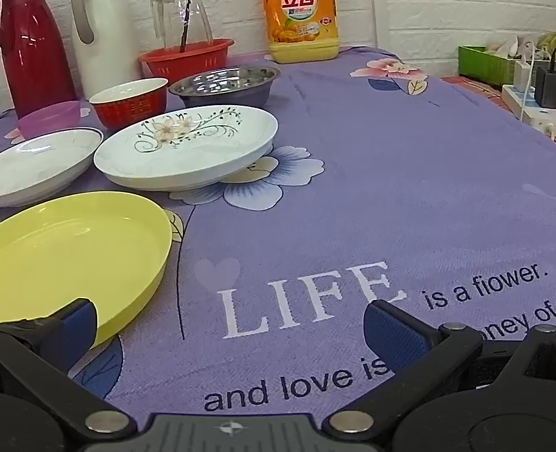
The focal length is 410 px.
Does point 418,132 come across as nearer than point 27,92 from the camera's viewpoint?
Yes

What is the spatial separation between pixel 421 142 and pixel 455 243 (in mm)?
163

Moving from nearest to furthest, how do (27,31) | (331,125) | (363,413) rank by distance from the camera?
(363,413)
(331,125)
(27,31)

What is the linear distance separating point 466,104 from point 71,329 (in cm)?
49.8

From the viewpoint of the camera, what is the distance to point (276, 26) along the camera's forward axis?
2.471ft

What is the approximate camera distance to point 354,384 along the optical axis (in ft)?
0.586

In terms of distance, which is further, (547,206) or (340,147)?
(340,147)

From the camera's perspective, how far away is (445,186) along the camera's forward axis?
312mm

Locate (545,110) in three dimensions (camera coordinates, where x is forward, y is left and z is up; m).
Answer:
(0.598, -0.473, 0.189)

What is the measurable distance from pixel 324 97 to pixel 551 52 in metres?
0.653

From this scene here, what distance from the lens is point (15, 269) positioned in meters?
0.269

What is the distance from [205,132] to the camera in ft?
1.463

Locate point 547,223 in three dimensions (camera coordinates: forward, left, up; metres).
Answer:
(0.254, -0.195, -0.002)

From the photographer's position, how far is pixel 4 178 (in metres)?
0.407

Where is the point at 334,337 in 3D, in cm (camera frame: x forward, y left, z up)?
(20.3, -2.9, -5.6)

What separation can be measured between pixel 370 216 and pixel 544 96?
0.554 meters

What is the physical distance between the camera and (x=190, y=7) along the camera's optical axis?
26.84 inches

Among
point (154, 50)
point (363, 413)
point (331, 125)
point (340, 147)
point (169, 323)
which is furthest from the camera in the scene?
point (154, 50)

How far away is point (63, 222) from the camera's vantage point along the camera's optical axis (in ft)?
1.031

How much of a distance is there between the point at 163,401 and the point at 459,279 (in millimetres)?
171

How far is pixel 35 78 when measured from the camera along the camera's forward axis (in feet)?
2.197

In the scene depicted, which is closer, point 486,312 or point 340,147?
point 486,312

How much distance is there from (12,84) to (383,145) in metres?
0.715
